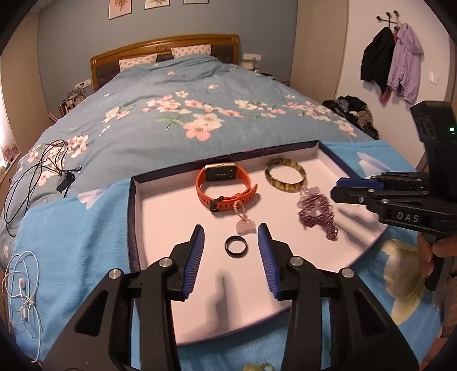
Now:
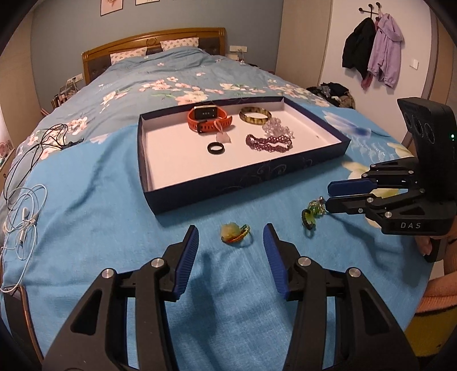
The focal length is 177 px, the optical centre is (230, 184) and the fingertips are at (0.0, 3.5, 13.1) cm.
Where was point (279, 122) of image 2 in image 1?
[318, 192]
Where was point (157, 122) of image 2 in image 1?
[156, 185]
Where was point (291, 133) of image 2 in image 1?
[331, 209]
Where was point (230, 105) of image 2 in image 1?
[254, 158]
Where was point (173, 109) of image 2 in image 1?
[176, 167]
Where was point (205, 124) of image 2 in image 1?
[221, 203]
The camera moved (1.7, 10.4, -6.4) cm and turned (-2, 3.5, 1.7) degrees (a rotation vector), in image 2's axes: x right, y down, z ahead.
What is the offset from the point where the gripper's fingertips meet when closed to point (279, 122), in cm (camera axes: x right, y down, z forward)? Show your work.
Match in image 1: (318, 192)
Lens distortion: too large to triangulate
Estimated depth ≈ 27.2 cm
Right of the camera ≈ 8.2 cm
Down from the camera ≈ -10.3 cm
Offset = (right, down, depth) - fingertips = (8.2, -10.3, 27.2) - (0.0, 3.5, 13.1) = (8.2, -13.8, 14.1) cm
Between the fingers? no
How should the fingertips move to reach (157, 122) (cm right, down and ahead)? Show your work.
Match in image 1: (156, 185)
Lens distortion: too large to triangulate
Estimated depth ≈ 26.7 cm
Right of the camera ≈ -12.3 cm
Down from the camera ≈ -10.3 cm
Offset = (right, down, depth) - fingertips = (-12.3, -10.3, 26.7) - (0.0, 3.5, 13.1) = (-12.3, -13.8, 13.6) cm
Between the fingers? no
